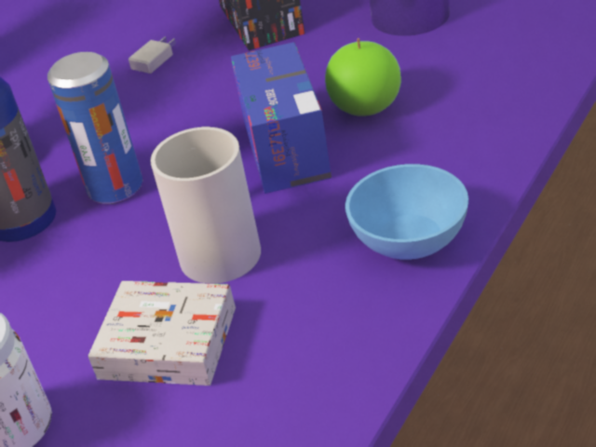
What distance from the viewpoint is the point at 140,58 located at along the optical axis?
1114mm

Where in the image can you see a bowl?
(407, 209)

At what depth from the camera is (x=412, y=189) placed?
0.87 meters

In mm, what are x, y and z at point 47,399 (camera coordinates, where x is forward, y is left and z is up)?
(753, 183, -128)

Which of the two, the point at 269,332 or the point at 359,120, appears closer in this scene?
the point at 269,332

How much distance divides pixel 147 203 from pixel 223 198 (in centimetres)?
16.5

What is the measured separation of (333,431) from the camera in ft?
2.34

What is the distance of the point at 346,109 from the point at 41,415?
41.4 cm

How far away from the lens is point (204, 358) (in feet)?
2.45

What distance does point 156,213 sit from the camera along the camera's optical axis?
927mm

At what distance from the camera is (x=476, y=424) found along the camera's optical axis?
186.8 centimetres

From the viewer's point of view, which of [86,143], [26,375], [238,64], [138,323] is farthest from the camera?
[238,64]

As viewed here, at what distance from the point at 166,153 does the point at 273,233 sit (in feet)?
0.40

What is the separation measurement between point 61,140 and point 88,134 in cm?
15.9

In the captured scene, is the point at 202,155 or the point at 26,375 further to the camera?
the point at 202,155

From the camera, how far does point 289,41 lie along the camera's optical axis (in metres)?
1.13

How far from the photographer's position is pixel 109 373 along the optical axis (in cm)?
77.3

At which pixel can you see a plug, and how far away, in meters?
[152,55], 1.115 meters

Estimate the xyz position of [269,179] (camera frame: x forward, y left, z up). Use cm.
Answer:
(91.8, 2.5, 3.9)
